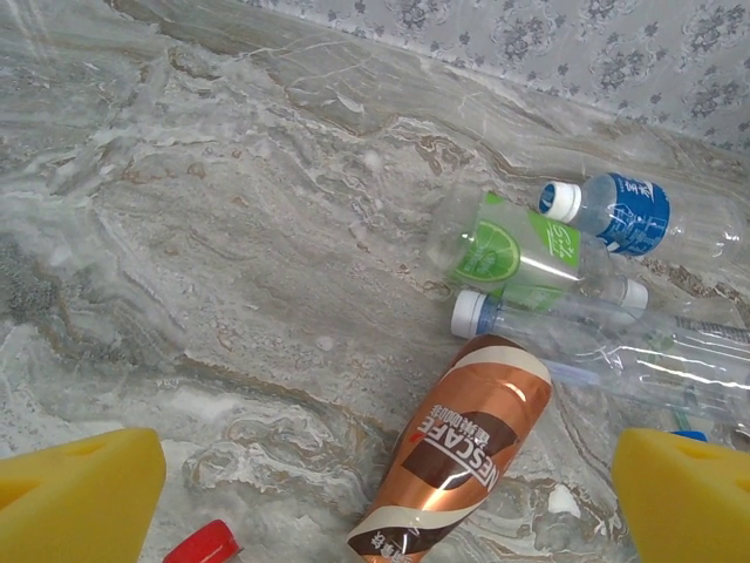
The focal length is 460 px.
required lateral move for the blue-label bottle at pixel (626, 214):
right
the copper-brown coffee bottle at pixel (463, 462) horizontal side vs hand:
right
the blue-label bottle at pixel (626, 214) approach depth from the fingertips (centimeters):
27.0
